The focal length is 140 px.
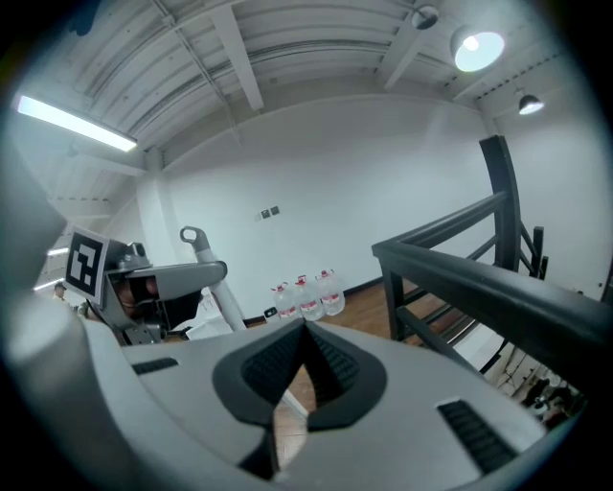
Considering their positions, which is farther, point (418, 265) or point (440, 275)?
point (418, 265)

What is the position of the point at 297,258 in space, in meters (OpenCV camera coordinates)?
(-0.118, 0.165, 1.739)

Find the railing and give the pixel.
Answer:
(479, 276)

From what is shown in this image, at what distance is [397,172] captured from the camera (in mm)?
1641

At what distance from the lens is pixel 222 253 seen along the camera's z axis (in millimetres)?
1700

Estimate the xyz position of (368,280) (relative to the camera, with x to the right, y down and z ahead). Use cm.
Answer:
(81.7, 47.7, 181.8)

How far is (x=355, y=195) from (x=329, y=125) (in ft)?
3.236

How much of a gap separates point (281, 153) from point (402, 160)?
1.640m

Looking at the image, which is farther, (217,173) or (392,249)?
(217,173)

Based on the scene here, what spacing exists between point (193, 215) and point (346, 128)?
2302 millimetres

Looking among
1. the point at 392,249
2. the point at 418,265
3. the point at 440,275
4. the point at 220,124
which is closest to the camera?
the point at 440,275

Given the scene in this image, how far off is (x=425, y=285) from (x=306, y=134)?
1968mm

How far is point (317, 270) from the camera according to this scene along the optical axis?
176.8 cm

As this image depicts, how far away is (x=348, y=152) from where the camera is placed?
1596 mm

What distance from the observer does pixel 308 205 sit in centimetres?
166.8

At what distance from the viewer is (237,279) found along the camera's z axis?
5.722ft

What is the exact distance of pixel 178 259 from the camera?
1528mm

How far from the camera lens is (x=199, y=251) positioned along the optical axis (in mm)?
152
